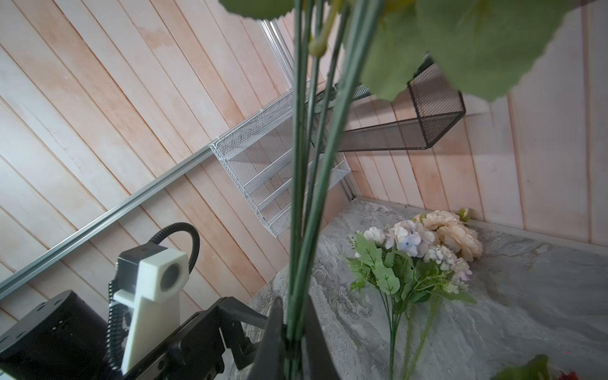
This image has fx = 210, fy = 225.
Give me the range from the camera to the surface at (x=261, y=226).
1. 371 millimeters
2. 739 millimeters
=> 2.
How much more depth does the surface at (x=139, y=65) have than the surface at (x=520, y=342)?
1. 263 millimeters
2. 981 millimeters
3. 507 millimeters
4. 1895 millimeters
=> 1.
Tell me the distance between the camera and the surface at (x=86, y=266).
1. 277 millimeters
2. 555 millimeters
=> 2.
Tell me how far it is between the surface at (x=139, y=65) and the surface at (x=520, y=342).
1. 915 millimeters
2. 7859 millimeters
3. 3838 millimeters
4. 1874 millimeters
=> 1.
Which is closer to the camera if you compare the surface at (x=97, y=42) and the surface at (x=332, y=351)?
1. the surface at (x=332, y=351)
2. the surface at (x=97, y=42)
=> 1.
